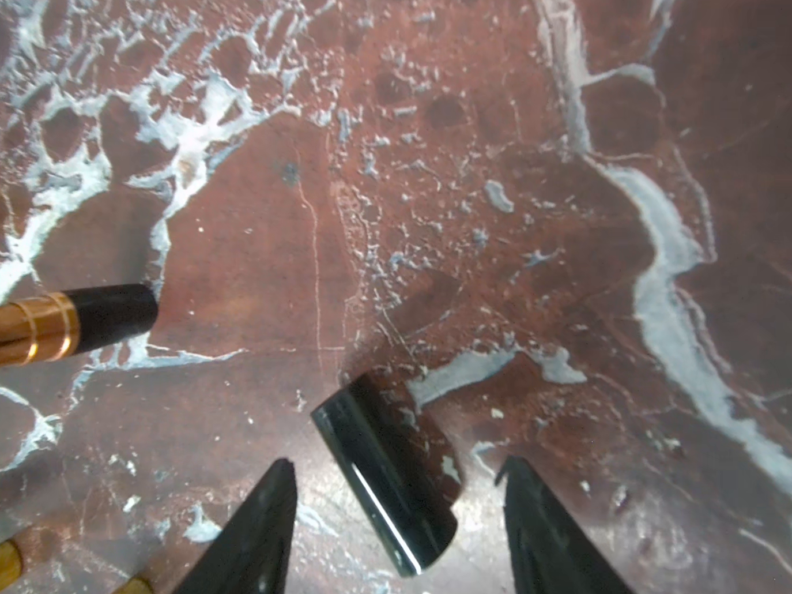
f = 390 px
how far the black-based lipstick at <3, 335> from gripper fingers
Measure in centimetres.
11.3 cm

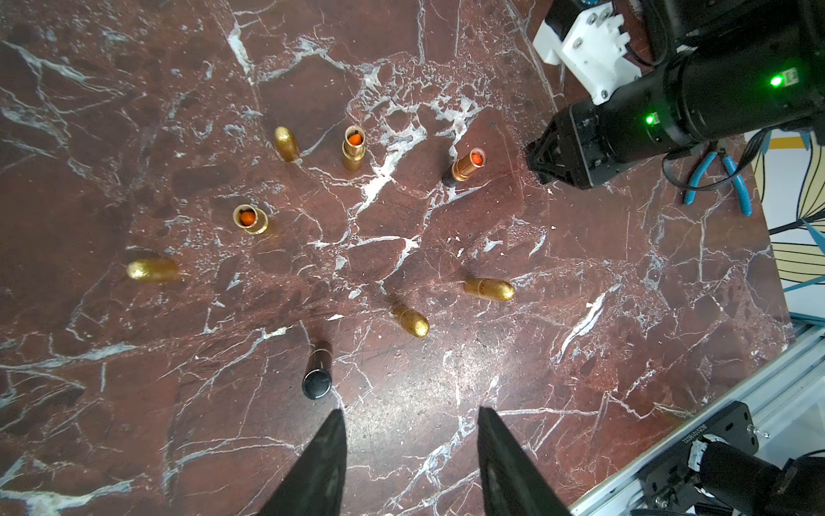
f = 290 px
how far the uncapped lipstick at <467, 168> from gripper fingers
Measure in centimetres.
21.1 cm

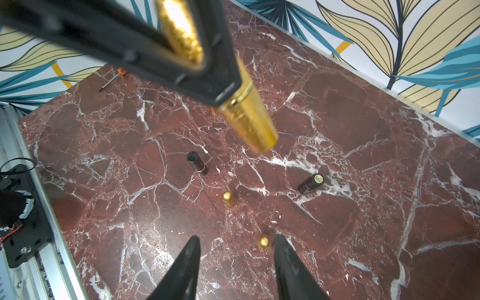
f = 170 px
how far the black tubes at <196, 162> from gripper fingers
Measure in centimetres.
20.8 cm

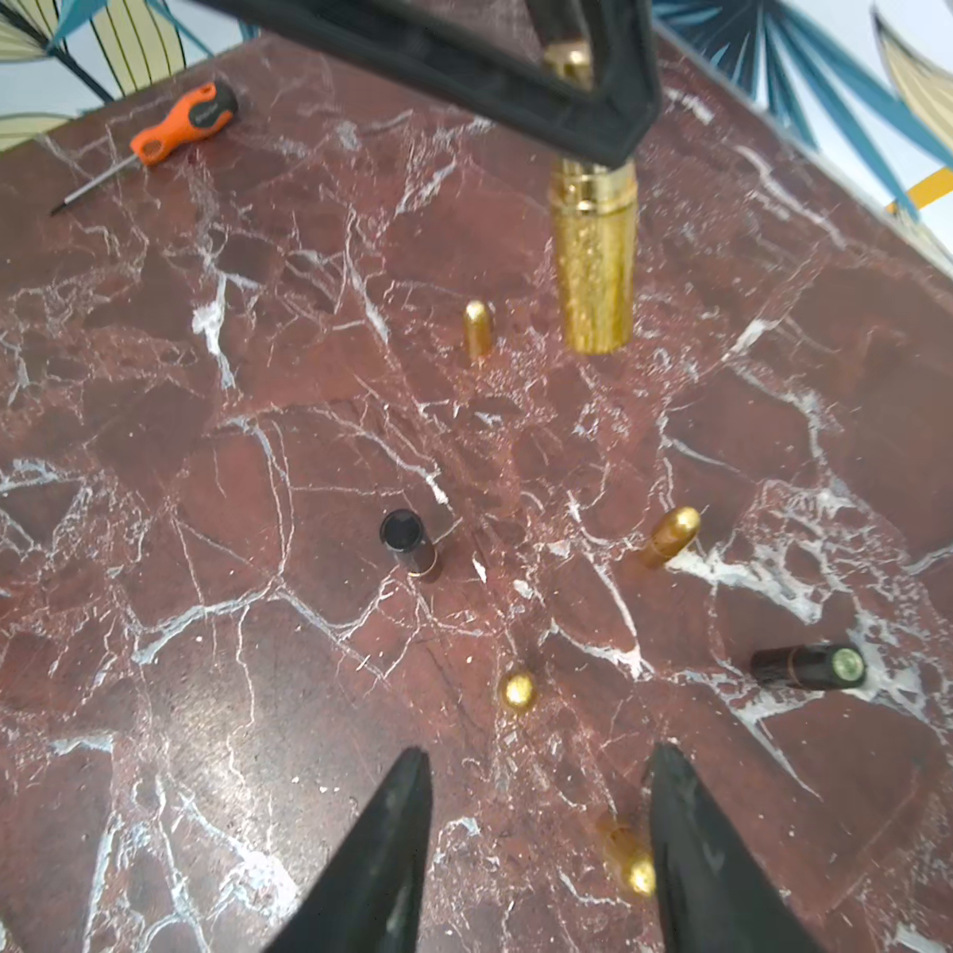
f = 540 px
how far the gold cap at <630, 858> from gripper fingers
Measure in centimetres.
15.9 cm

